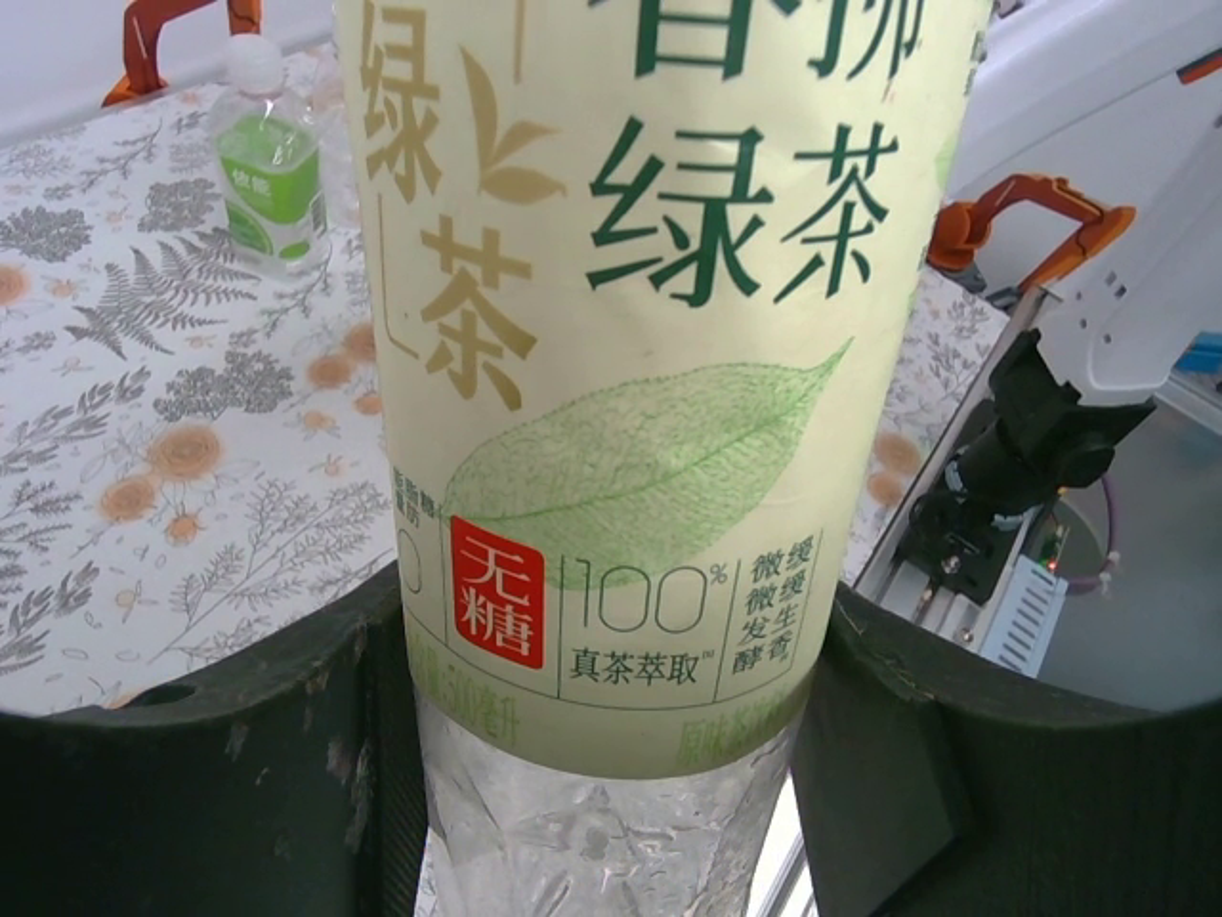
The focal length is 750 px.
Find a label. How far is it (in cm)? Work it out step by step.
Position in the image: (273, 205)
Endpoints: (264, 119), (281, 257)
Apparent size = √((281 − 264)² + (257 − 119)²) = 139 px
True size ≈ 9.7 cm
Distance from the camera = focal length × true size / apparent size = 750 × 9.7 / 139 = 52.3 cm
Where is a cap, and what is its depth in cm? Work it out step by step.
Position in the image: (256, 62)
Endpoints: (228, 64), (281, 64)
Apparent size = 281 − 228 = 53 px
True size ≈ 3.0 cm
Distance from the camera = focal length × true size / apparent size = 750 × 3.0 / 53 = 42.5 cm
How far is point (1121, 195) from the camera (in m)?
0.678
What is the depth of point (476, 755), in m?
0.096
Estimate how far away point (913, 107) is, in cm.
6.2
